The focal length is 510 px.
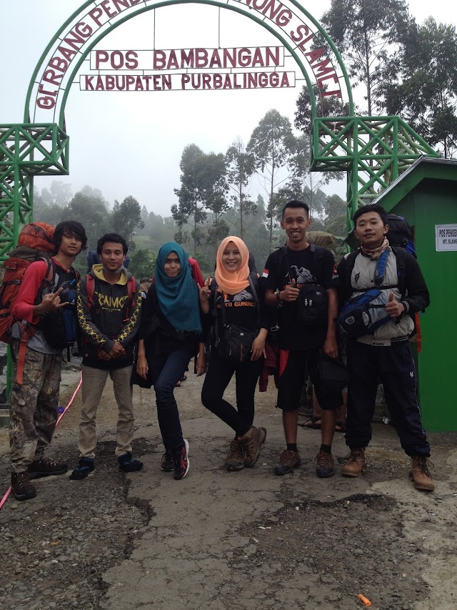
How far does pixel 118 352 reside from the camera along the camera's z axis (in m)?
3.78

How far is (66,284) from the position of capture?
3.83 m

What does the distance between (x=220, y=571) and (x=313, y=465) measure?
5.16 ft

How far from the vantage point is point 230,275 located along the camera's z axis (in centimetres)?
384

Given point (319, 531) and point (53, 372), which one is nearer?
point (319, 531)

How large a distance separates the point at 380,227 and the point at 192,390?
15.9ft

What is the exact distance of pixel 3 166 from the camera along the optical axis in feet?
24.4

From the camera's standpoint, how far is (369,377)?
3617 millimetres

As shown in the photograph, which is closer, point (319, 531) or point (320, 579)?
point (320, 579)

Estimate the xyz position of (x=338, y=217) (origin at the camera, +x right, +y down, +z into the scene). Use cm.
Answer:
(738, -583, 3400)

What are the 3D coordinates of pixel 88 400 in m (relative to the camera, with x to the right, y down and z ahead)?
(-1.07, 0.73, 3.89)

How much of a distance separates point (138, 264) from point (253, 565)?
2699 cm

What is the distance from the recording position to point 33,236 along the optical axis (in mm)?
3893

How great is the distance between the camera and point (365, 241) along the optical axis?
3.51m

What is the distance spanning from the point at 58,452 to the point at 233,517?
2.27 meters

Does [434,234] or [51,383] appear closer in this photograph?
[51,383]

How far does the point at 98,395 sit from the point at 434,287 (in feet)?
10.3

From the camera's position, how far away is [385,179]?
26.4 feet

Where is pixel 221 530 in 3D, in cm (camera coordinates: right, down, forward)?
(-4, 132, 299)

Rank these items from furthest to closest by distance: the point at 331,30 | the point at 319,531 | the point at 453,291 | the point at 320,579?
the point at 331,30
the point at 453,291
the point at 319,531
the point at 320,579

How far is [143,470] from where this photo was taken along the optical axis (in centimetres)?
403

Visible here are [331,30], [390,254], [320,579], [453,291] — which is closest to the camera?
[320,579]

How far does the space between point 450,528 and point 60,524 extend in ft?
7.77
